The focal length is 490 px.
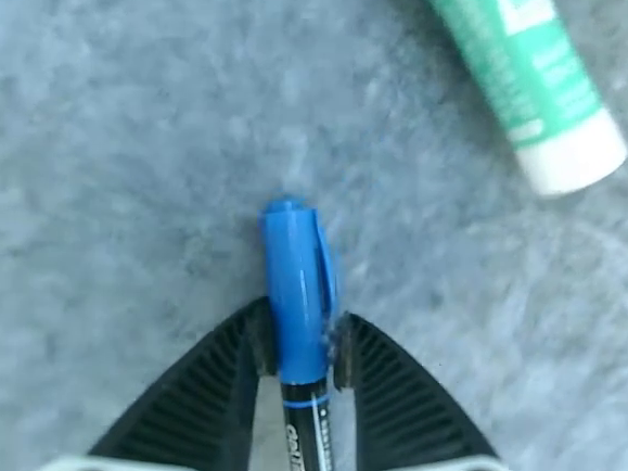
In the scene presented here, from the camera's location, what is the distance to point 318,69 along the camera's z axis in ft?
0.353

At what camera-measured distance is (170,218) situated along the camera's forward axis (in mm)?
112

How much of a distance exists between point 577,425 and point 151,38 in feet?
0.463

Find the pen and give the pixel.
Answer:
(297,271)

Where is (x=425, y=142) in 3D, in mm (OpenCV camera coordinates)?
(26, -21, 112)

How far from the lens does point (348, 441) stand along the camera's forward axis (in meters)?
0.124

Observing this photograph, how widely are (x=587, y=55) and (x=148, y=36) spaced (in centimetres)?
9.8

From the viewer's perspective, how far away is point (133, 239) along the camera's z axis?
113mm

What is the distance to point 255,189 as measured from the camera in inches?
4.41

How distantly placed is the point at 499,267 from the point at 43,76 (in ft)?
0.365

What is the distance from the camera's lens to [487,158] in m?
0.114

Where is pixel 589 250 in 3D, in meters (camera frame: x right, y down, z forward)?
(0.068, 0.004, 0.119)

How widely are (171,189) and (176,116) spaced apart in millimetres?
16

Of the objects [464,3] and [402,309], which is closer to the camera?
[464,3]

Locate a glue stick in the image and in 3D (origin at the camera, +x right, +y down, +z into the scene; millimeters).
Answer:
[518, 64], at (40, -33, 94)

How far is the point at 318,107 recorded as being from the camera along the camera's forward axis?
0.358ft

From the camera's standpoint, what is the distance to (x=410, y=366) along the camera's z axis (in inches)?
3.92

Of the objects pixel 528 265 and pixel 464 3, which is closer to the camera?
pixel 464 3
